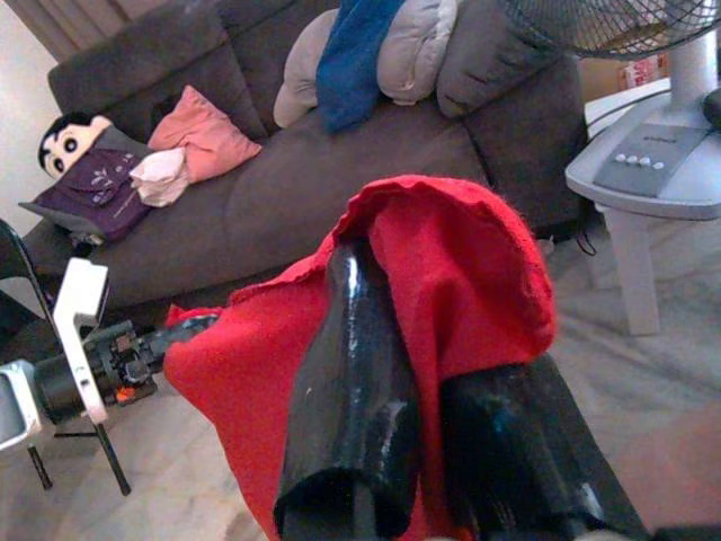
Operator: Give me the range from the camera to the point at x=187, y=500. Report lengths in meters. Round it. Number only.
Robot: 1.11
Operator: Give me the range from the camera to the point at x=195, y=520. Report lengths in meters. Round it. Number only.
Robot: 1.06
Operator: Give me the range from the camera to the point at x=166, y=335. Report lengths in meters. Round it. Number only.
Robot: 0.35
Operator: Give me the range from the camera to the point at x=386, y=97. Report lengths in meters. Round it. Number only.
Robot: 1.13
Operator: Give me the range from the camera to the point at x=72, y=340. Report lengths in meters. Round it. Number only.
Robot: 0.33
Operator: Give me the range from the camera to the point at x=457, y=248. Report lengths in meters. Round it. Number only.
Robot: 0.06
